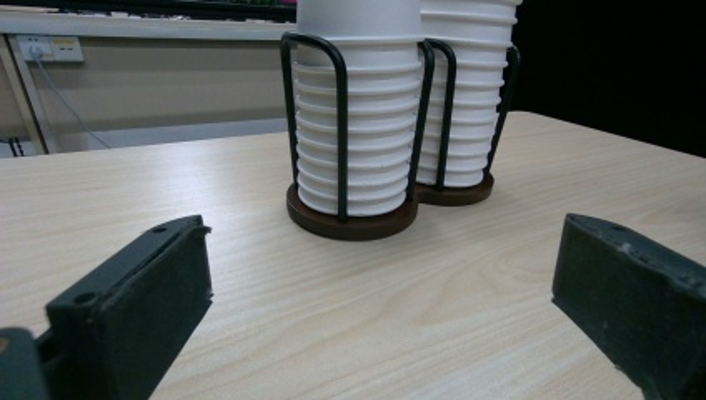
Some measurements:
(1) I'd like the distance from the camera to the point at x=178, y=165.
1: 35.5 cm
2: 130.4 cm
3: 68.0 cm
Solution: 1
(2) Pick the nearer of the point at x=160, y=107 and the point at x=107, y=182.
1: the point at x=107, y=182
2: the point at x=160, y=107
Solution: 1
(3) What distance separates the point at x=22, y=244 from the camera?
1: 22.8 cm
2: 47.5 cm
Solution: 1
(4) Estimate how far from the lens the point at x=277, y=92 is.
1: 52.0 cm
2: 94.3 cm
3: 309.9 cm
4: 170.9 cm
Solution: 4
